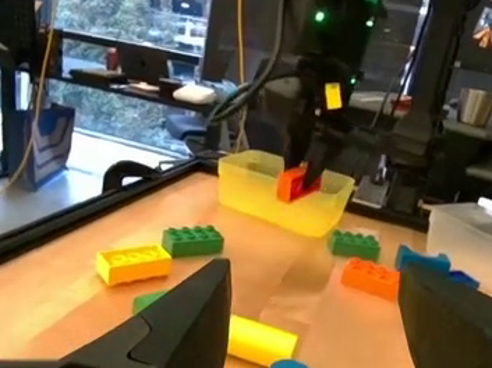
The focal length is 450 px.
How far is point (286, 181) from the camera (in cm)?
51.9
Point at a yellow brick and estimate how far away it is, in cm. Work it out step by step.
Location: (124, 264)
Endpoints: (96, 269), (171, 260)
Apparent size = √((171 − 96)² + (269 − 260)²) = 76 px
Real size ≈ 7.1 cm
Depth = focal length × real size ÷ apparent size = 450 × 7.1 ÷ 76 = 42.0 cm
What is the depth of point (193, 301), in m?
0.080
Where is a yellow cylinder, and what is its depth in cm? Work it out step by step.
Location: (261, 345)
Endpoints: (253, 361), (265, 325)
Apparent size = √((265 − 253)² + (361 − 325)²) = 38 px
Real size ≈ 2.8 cm
Depth = focal length × real size ÷ apparent size = 450 × 2.8 ÷ 38 = 33.2 cm
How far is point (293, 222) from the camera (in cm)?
63.3
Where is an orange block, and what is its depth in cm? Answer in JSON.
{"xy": [372, 278], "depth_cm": 50.2}
